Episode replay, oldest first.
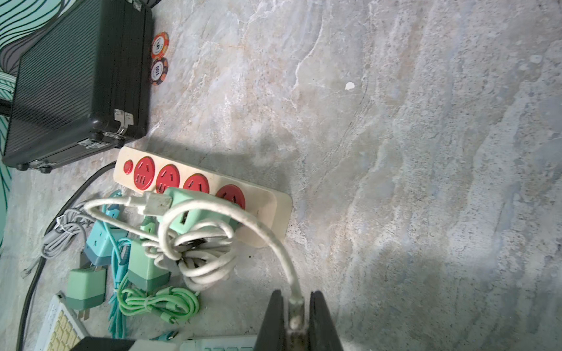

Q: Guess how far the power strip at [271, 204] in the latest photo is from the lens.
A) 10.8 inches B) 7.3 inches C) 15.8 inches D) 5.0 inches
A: B
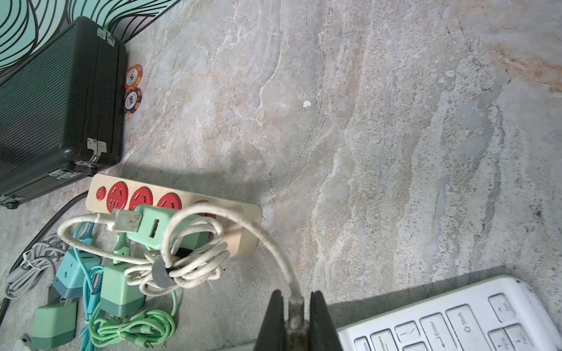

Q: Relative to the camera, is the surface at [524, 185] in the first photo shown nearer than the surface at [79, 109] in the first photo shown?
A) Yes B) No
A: A
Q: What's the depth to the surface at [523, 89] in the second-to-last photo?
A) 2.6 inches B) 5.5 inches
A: B
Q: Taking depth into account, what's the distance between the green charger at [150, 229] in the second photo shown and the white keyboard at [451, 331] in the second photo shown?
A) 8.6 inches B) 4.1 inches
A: A
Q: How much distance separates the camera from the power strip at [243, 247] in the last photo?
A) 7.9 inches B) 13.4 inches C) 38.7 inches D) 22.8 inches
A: A
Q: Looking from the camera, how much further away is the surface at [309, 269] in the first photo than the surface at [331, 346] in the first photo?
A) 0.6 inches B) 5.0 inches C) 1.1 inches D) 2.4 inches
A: B
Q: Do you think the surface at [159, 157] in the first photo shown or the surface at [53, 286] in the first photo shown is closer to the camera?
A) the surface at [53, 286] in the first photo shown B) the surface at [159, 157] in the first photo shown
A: B
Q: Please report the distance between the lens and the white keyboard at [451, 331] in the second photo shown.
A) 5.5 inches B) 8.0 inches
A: A
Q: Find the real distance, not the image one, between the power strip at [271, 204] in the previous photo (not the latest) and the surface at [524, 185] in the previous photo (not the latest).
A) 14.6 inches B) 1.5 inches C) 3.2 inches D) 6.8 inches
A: D
